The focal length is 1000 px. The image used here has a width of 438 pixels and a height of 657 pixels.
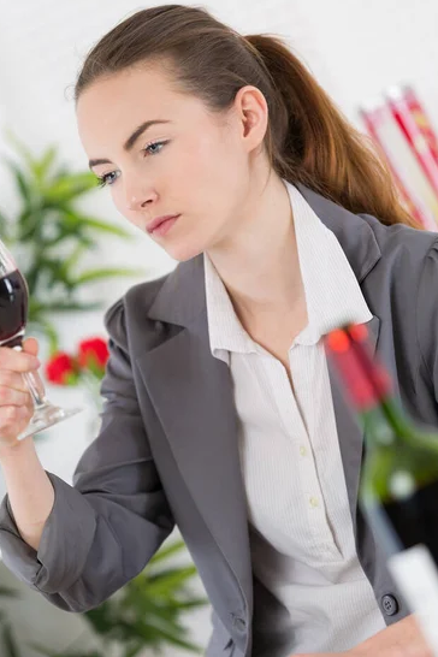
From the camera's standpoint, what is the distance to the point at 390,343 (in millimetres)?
1580

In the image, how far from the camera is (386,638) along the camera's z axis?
4.20 ft

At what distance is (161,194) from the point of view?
158 centimetres

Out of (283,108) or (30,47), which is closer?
(283,108)

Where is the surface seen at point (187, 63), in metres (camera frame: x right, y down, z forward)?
(-0.05, -0.44, 1.67)

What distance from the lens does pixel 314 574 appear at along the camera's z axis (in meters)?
1.67

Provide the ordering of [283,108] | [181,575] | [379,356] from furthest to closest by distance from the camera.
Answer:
[181,575] > [283,108] > [379,356]

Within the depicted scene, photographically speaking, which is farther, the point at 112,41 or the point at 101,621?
the point at 101,621

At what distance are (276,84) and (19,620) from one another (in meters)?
2.12

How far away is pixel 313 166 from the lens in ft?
6.17

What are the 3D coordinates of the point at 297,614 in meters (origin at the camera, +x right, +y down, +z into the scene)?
(0.13, 0.49, 1.71)

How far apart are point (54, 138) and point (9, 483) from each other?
2344 millimetres

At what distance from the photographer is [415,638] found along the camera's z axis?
1.25 metres

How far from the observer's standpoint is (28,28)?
3.65 m

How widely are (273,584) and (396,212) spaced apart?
0.72 meters

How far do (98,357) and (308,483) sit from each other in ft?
4.44

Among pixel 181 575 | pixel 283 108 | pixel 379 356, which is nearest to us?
pixel 379 356

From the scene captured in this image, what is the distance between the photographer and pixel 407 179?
3.07 m

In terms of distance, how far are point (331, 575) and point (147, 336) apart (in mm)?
548

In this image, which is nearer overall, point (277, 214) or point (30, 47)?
point (277, 214)

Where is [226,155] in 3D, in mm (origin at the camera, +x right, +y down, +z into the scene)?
(13, -288, 1670)

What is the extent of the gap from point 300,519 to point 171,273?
57 centimetres

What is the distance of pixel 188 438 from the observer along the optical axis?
5.79 ft
